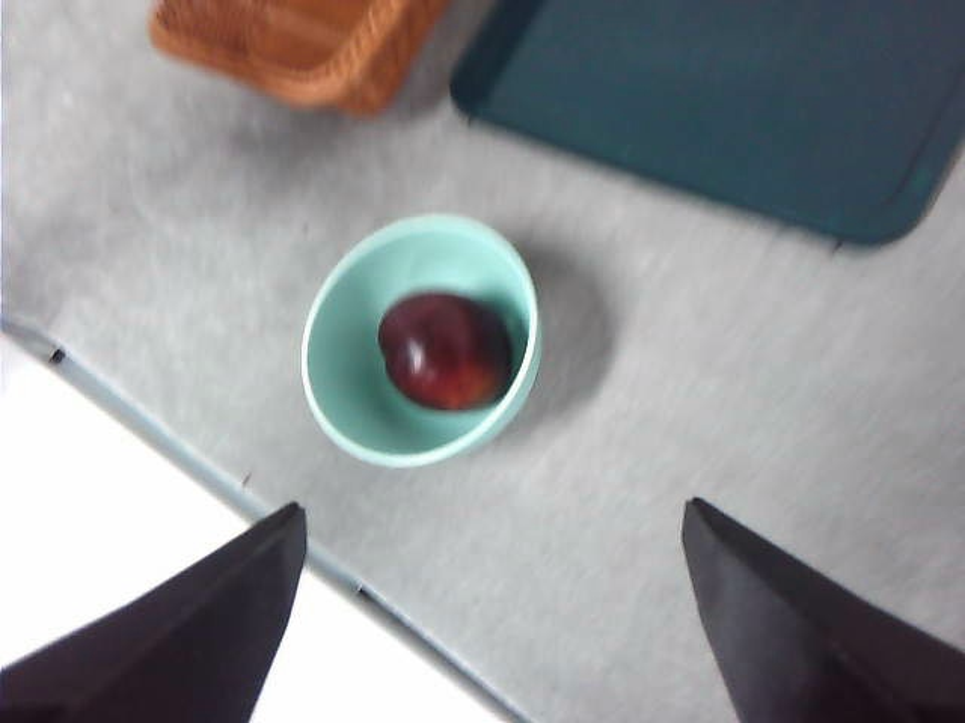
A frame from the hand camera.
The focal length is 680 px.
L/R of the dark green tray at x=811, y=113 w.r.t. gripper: right
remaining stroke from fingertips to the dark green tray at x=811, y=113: 247 millimeters
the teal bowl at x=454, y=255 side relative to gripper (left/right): left
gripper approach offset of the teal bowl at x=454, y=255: 231 millimeters
